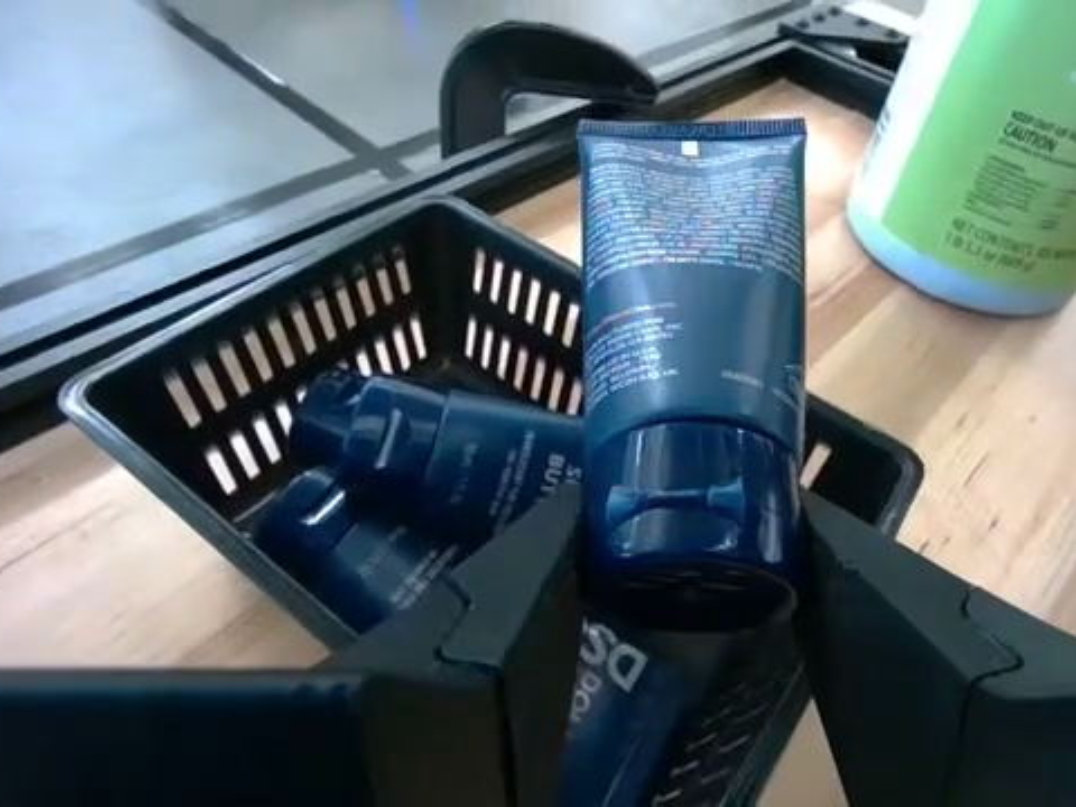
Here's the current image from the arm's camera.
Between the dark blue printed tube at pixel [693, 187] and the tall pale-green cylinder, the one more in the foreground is the dark blue printed tube.
